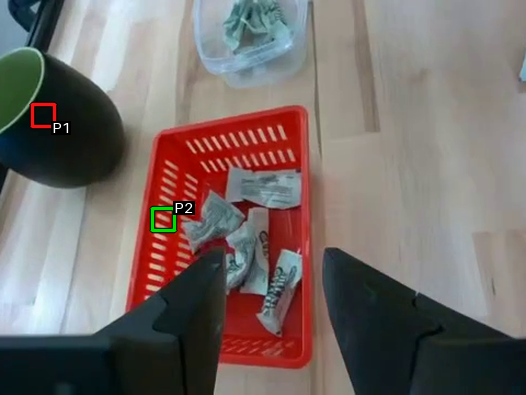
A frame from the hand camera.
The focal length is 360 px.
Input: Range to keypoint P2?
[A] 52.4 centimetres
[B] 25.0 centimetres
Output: B
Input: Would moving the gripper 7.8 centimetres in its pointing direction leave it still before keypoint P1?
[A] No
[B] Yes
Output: B
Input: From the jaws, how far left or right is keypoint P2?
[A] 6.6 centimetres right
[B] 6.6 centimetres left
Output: B
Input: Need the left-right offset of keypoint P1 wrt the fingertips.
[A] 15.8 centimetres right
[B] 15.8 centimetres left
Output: B
